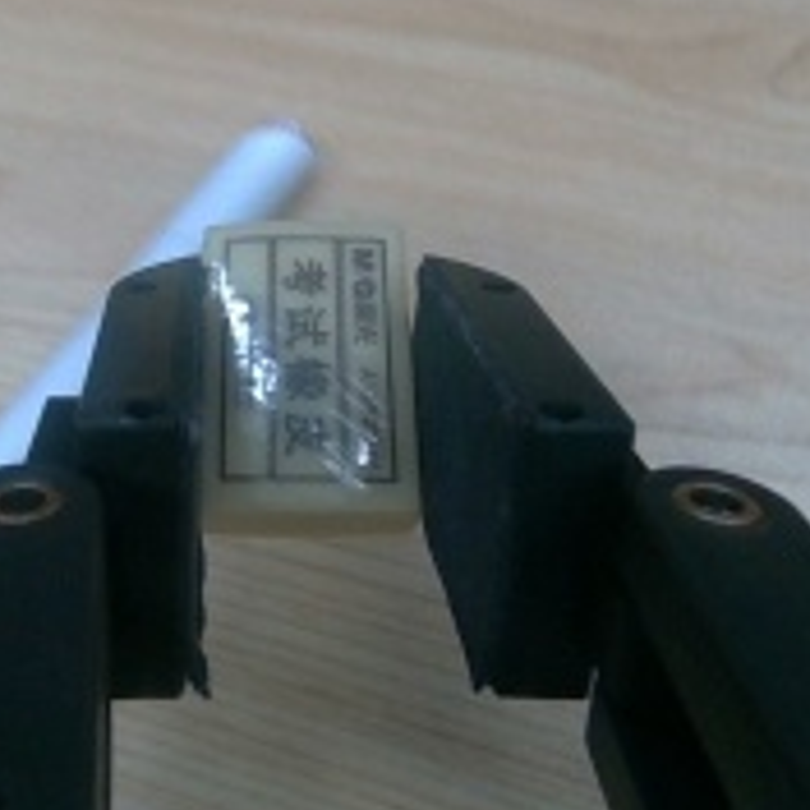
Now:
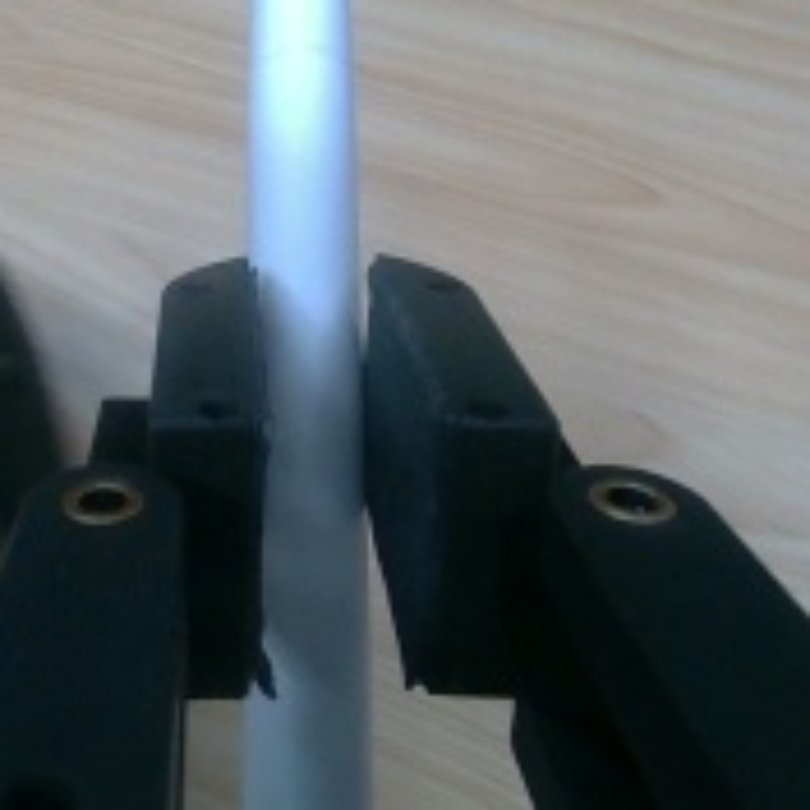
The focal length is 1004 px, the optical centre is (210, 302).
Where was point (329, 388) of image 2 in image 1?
moved
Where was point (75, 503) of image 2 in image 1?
on the gripper
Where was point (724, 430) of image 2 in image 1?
[303, 221]
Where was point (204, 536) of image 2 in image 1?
on the gripper
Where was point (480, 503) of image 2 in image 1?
on the gripper
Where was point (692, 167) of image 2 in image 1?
out of view
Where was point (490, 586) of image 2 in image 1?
on the gripper
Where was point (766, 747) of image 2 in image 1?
on the gripper
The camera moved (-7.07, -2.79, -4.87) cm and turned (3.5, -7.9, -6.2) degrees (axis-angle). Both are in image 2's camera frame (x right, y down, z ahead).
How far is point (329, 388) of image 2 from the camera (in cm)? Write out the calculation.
Match in image 1: it moved, so can't triangulate
Depth by eye ~ 10.1 cm
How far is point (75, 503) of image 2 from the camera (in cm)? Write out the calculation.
Match in image 1: it moves with the camera, so can't triangulate
Depth by eye ~ 7.3 cm
